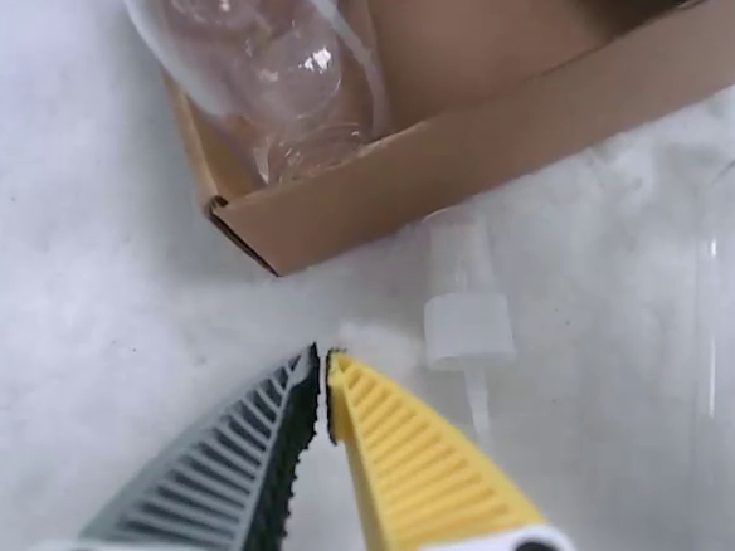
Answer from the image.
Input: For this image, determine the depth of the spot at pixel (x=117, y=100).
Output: ~22.5 cm
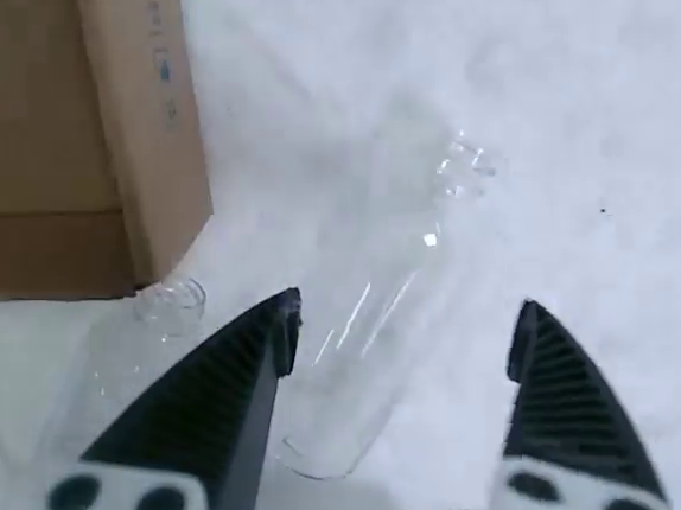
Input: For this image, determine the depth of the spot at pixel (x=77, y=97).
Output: ~16.5 cm
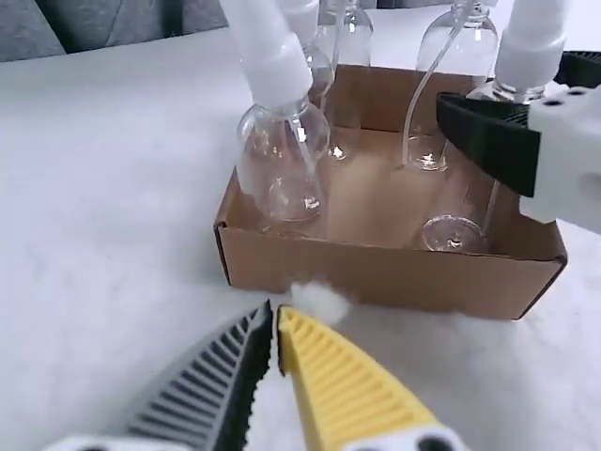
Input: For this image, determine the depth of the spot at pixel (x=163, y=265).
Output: ~24.0 cm
